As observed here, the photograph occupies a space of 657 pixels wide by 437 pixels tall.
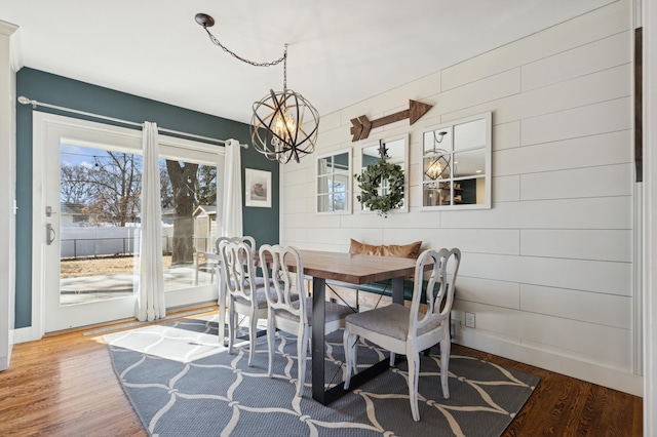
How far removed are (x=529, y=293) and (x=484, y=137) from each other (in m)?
1.32

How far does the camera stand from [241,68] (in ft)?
9.70

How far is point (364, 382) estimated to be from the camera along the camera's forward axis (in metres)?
2.07

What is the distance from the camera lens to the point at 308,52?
270cm

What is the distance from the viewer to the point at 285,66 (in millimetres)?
2893

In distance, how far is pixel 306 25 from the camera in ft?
7.64

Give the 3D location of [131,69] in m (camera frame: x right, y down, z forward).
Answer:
(-1.86, -1.41, 2.94)

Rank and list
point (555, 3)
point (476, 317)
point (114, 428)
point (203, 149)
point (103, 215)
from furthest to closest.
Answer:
point (203, 149) > point (103, 215) > point (476, 317) > point (555, 3) > point (114, 428)

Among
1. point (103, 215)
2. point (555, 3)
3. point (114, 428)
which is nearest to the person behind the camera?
point (114, 428)

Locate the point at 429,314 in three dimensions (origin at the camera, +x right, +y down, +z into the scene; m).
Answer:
(0.57, 0.55, 1.77)

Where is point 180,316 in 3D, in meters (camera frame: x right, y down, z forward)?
(-1.70, 1.13, 3.57)

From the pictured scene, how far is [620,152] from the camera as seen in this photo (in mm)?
2031

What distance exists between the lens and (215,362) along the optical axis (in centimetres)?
238

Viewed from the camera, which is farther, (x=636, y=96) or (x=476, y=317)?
(x=476, y=317)

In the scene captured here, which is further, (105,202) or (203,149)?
(203,149)

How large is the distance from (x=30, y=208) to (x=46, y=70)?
1.32 metres

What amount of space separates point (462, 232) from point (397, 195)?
761mm

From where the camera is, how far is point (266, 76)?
3.12 m

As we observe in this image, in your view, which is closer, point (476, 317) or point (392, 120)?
point (476, 317)

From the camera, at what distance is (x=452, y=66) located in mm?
2893

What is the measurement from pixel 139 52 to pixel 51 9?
597 mm

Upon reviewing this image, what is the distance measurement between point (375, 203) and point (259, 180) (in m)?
2.02

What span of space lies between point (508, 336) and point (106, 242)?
4017 millimetres
